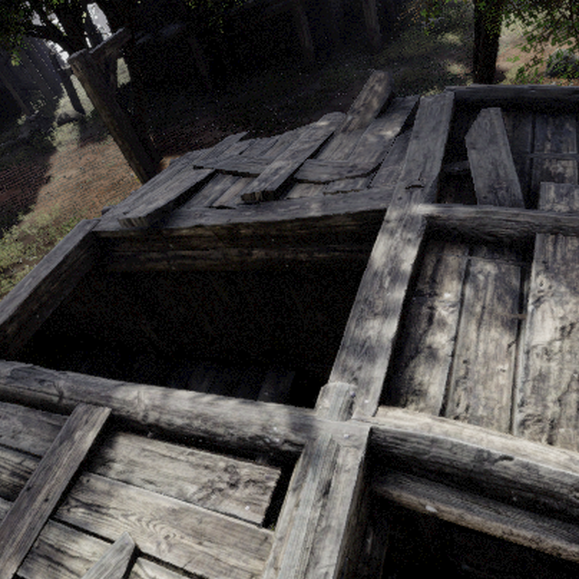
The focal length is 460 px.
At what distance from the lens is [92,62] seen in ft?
25.3

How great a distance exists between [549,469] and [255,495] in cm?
176

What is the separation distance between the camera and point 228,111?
56.6 ft

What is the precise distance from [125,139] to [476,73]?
25.4ft

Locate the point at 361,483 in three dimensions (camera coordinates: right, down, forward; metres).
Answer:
(0.44, 1.21, 2.83)

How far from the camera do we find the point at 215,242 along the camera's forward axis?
5.61m

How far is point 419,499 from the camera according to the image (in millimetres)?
2865

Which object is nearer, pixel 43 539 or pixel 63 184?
pixel 43 539

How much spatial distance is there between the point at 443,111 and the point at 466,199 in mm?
1389

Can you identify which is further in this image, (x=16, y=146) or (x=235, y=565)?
(x=16, y=146)

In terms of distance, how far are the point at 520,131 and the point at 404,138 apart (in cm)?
120

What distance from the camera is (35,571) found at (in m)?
2.94

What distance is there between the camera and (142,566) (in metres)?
2.81

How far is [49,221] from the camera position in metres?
14.4

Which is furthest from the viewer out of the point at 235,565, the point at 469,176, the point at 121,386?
the point at 469,176

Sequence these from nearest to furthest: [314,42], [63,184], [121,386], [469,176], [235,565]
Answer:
[235,565] < [121,386] < [469,176] < [63,184] < [314,42]

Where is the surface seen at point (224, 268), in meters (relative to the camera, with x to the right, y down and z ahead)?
(-0.85, -0.26, 5.85)

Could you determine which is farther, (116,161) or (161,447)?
(116,161)

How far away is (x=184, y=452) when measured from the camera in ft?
11.1

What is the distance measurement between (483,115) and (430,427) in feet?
11.7

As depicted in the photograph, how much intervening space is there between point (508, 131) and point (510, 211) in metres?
1.66

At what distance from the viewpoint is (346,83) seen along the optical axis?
16.1 m

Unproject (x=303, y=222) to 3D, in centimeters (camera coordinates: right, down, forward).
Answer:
(13, -70, 491)
